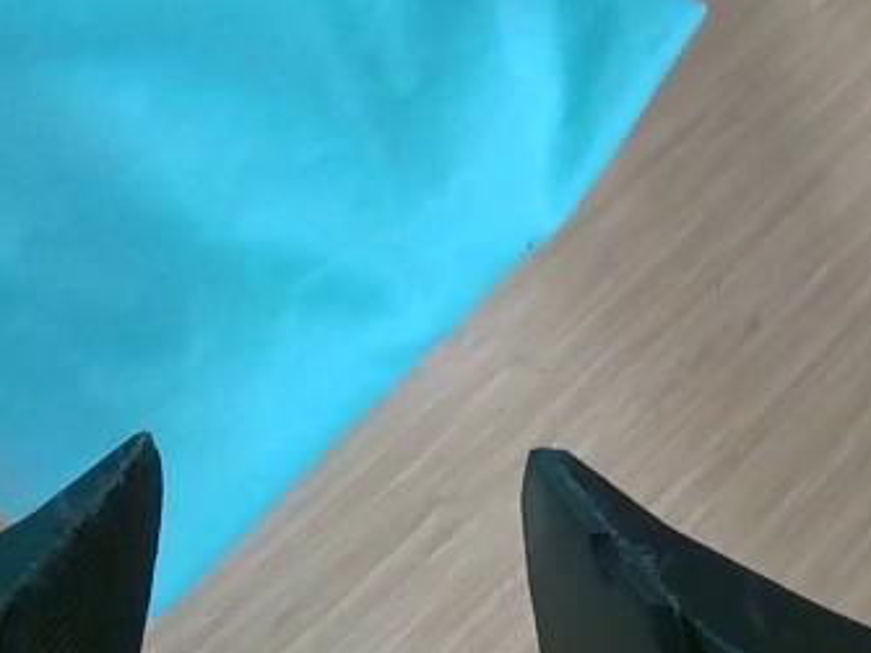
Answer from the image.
Euclidean distance to the mint cloth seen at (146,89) from fingertips (cm): 11.1
